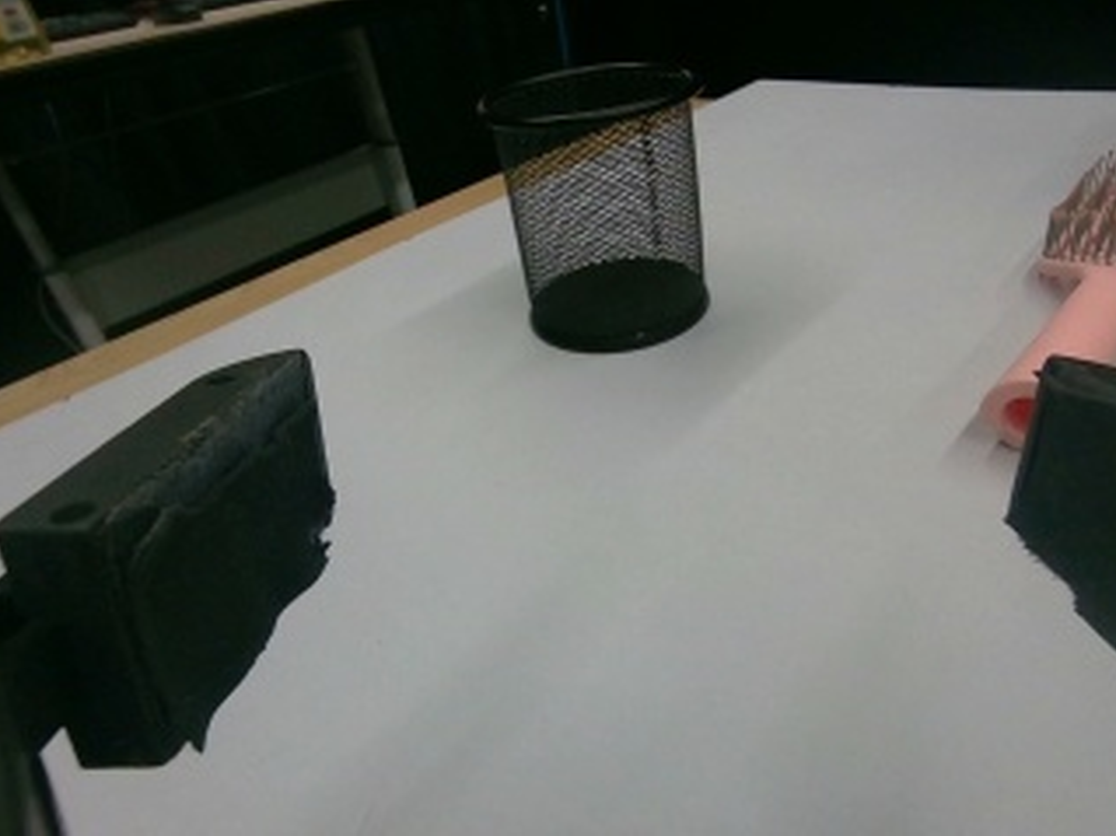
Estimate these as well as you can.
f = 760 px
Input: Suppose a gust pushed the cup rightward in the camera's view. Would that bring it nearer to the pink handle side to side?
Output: yes
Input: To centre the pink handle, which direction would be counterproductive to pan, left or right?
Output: left
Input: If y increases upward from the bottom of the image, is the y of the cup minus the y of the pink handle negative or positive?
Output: positive
